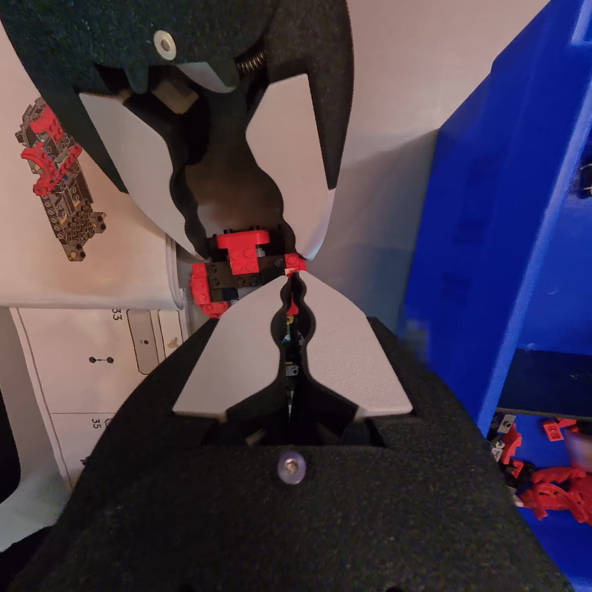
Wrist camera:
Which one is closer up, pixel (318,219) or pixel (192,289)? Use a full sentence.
Between pixel (318,219) and pixel (192,289), the one more in the foreground is pixel (318,219).

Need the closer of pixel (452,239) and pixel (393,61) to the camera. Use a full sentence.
Between pixel (452,239) and pixel (393,61), the one closer to the camera is pixel (452,239).

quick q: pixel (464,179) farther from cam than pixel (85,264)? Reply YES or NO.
NO.

